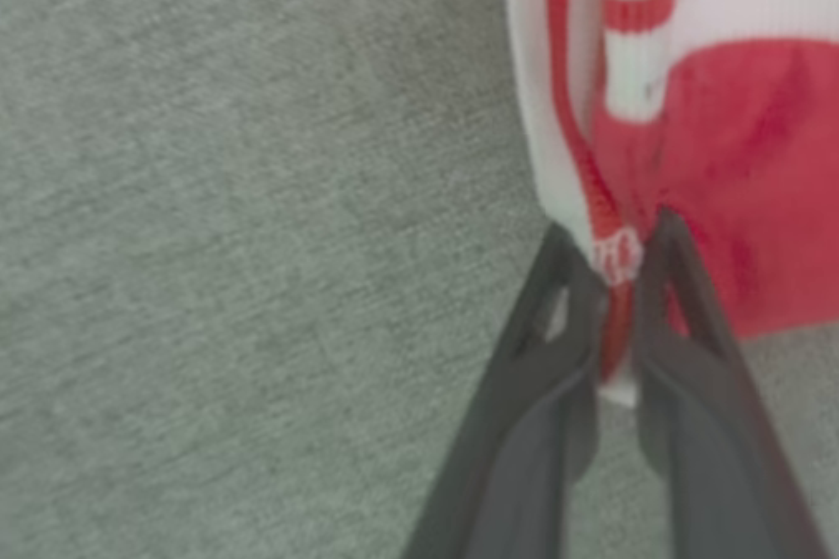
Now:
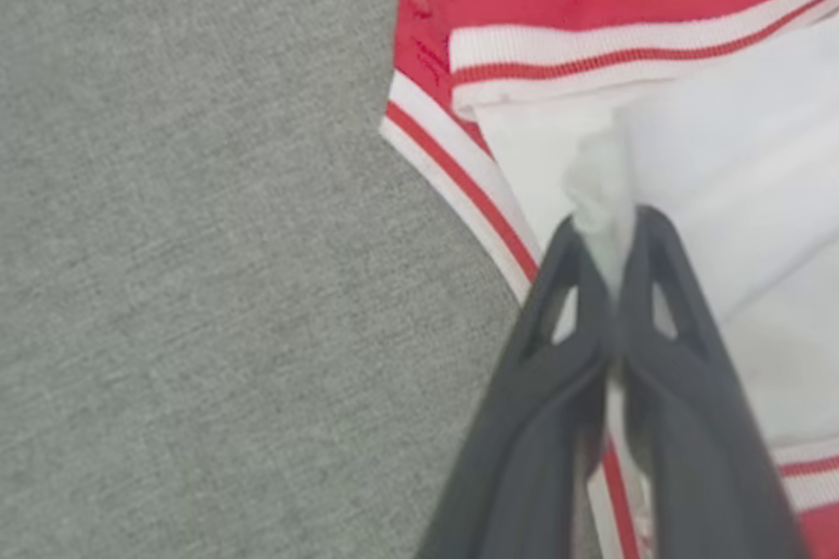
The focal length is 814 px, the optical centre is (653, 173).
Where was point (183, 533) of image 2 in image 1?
out of view
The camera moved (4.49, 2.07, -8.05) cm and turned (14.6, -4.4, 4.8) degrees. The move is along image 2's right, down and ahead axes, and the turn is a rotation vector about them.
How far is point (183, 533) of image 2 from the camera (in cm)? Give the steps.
Same point in image 1: out of view, so can't triangulate
Depth ≈ 17.9 cm
